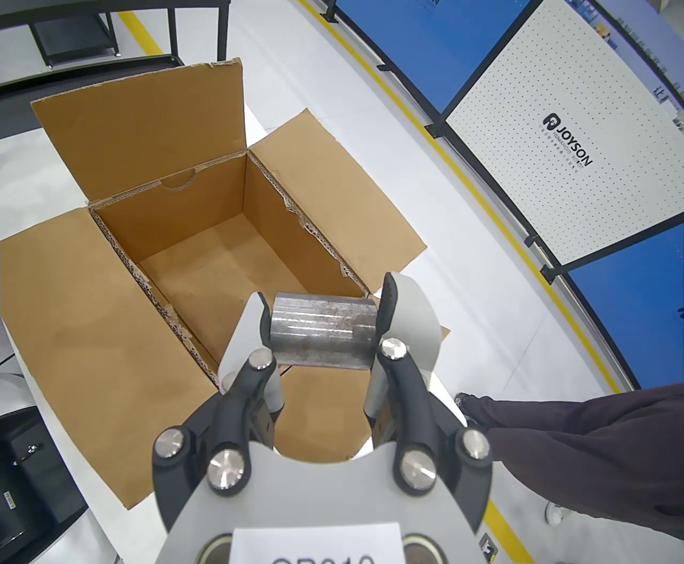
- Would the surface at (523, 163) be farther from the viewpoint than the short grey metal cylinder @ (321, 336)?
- Yep
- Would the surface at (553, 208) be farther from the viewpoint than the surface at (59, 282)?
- Yep
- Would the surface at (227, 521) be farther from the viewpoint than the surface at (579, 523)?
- Nope
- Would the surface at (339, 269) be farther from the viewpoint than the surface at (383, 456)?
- Yep
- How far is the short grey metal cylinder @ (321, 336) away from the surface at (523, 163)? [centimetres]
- Around 228.7 cm, point to point.
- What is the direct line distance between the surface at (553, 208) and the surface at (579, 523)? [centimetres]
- They're about 196.4 cm apart.
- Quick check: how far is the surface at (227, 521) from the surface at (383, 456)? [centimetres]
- Just about 3.6 cm.
